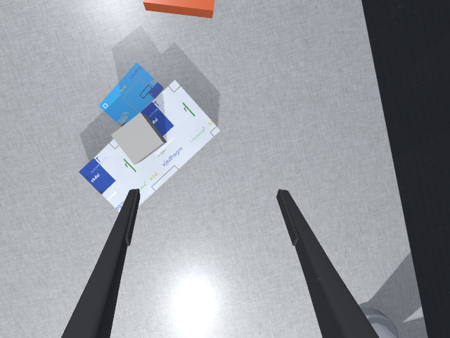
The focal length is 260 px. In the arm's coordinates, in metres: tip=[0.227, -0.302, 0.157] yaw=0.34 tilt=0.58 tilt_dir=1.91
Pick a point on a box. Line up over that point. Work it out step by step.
Box: pixel (159, 166)
Spot straight below the gripper: (197, 157)
Gap right in the picture ≈ -0.054 m
Gap up in the picture ≈ -0.009 m
Picture right, in the arm's axes = (cos(yaw), sin(yaw)) = (cos(0.34), sin(0.34)) = (0.943, 0.333)
Picture up, in the arm's axes = (-sin(yaw), cos(yaw)) = (-0.333, 0.943)
Move = gap right × picture right + gap up × picture up = -0.054 × (0.943, 0.333) + (-0.009) × (-0.333, 0.943) = (-0.048, -0.026) m
Target = tip + move = (0.227, -0.302) + (-0.048, -0.026) = (0.179, -0.328) m
Distance to move = √((-0.048)² + (-0.026)²) = 0.055 m
Already lined up (within 0.02 m)? 0.055 ≥ 0.02, so no
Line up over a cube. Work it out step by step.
Cube: pixel (138, 138)
Spot straight below the gripper: (197, 157)
Gap right in the picture ≈ -0.073 m
Gap up in the picture ≈ 0.029 m
Picture right, in the arm's axes = (cos(yaw), sin(yaw)) = (cos(0.34), sin(0.34)) = (0.943, 0.333)
Picture up, in the arm's axes = (-sin(yaw), cos(yaw)) = (-0.333, 0.943)
Move = gap right × picture right + gap up × picture up = -0.073 × (0.943, 0.333) + 0.029 × (-0.333, 0.943) = (-0.078, 0.003) m
Target = tip + move = (0.227, -0.302) + (-0.078, 0.003) = (0.149, -0.299) m
Distance to move = √((-0.078)² + 0.003²) = 0.078 m
Already lined up (within 0.02 m)? 0.078 ≥ 0.02, so no
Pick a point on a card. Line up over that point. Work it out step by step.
Card: pixel (131, 95)
Spot straight below the gripper: (197, 157)
Gap right in the picture ≈ -0.100 m
Gap up in the picture ≈ 0.092 m
Picture right, in the arm's axes = (cos(yaw), sin(yaw)) = (cos(0.34), sin(0.34)) = (0.943, 0.333)
Picture up, in the arm's axes = (-sin(yaw), cos(yaw)) = (-0.333, 0.943)
Move = gap right × picture right + gap up × picture up = -0.100 × (0.943, 0.333) + 0.092 × (-0.333, 0.943) = (-0.125, 0.053) m
Target = tip + move = (0.227, -0.302) + (-0.125, 0.053) = (0.102, -0.249) m
Distance to move = √((-0.125)² + 0.053²) = 0.136 m
Already lined up (within 0.02 m)? 0.136 ≥ 0.02, so no
